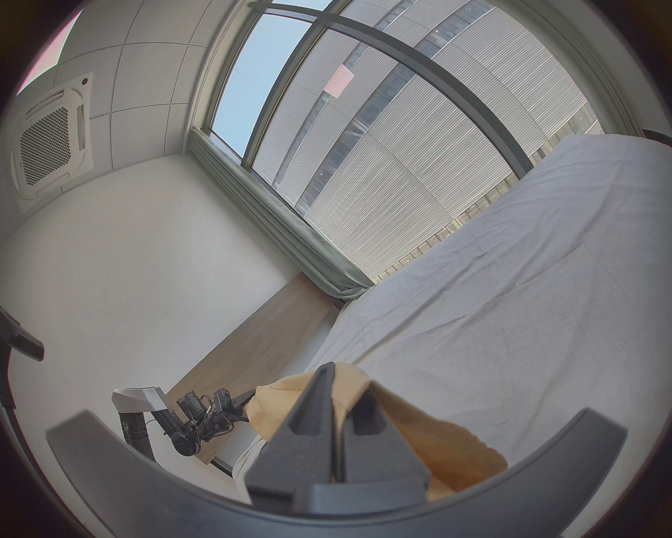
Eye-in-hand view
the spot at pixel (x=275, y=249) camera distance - 1584mm
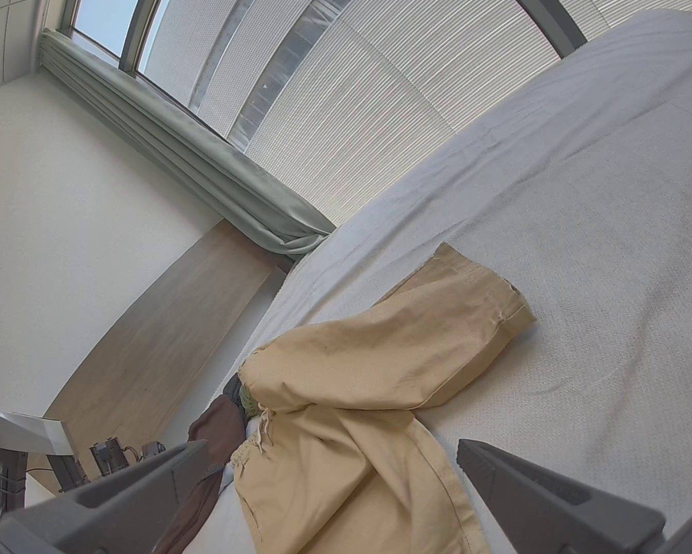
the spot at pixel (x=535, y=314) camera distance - 196mm
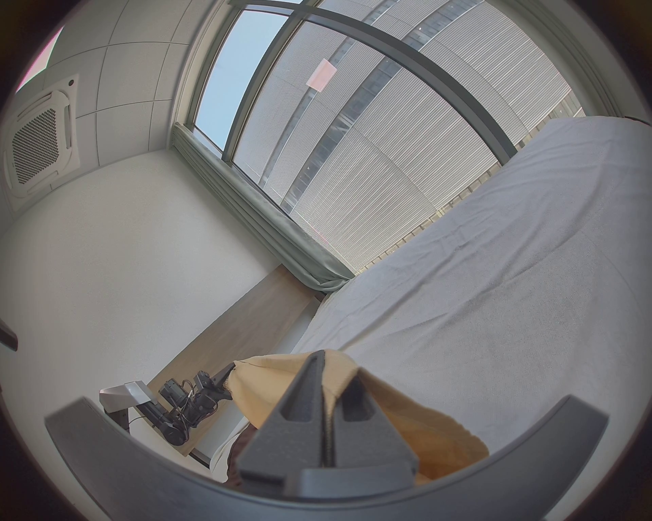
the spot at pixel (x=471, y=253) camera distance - 432mm
